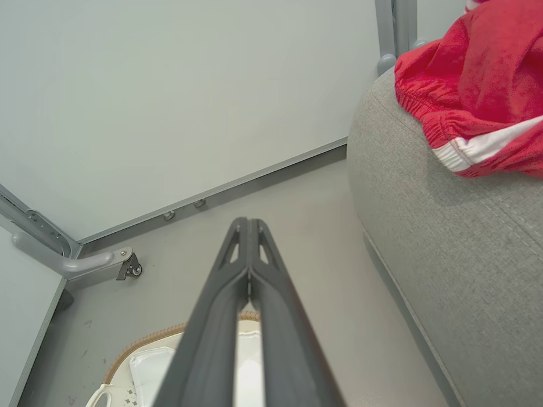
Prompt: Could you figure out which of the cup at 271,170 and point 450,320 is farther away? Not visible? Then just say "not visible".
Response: not visible

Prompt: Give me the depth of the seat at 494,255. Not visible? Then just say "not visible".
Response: 20.7 centimeters

